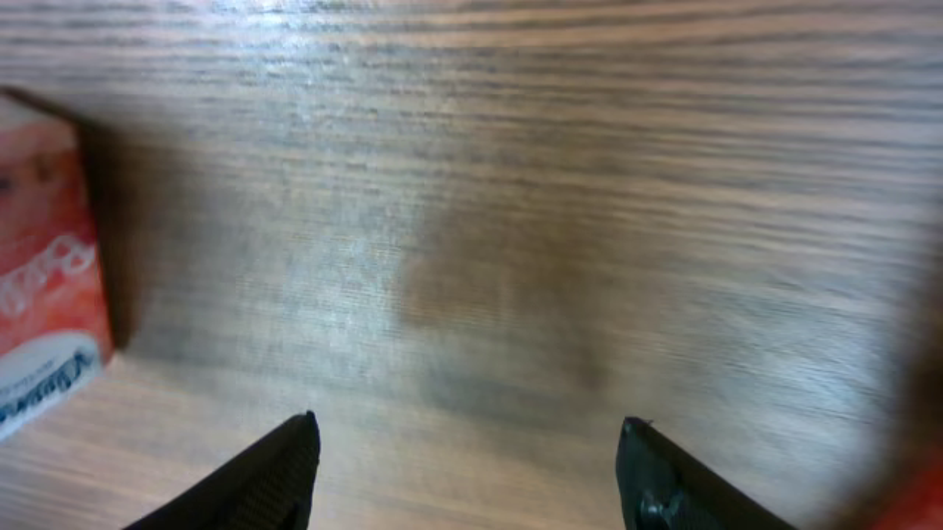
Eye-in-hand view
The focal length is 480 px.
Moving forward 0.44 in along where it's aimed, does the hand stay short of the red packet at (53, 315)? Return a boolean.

True

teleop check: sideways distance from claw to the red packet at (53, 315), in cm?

Maybe 10 cm left.

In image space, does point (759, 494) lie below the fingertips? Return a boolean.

True.

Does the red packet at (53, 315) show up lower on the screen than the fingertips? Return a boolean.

False.

